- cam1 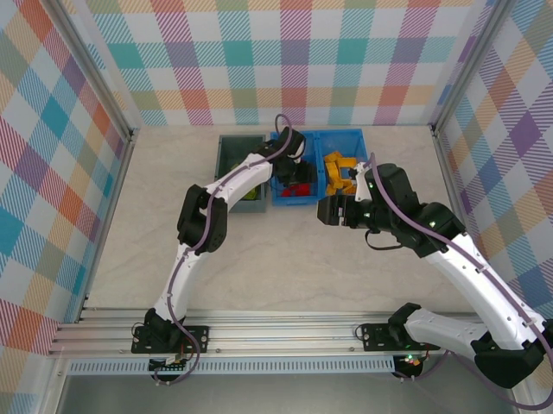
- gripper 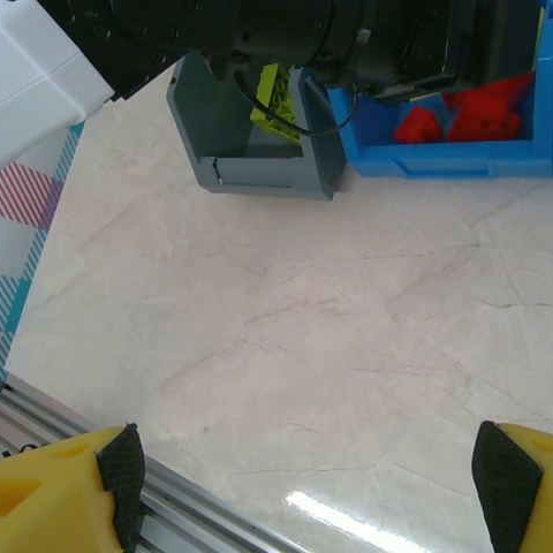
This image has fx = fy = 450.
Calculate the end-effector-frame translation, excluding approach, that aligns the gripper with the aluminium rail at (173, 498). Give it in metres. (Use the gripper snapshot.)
left 0.132 meters and down 0.333 meters
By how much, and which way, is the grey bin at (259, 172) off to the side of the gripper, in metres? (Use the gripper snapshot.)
left 0.041 meters
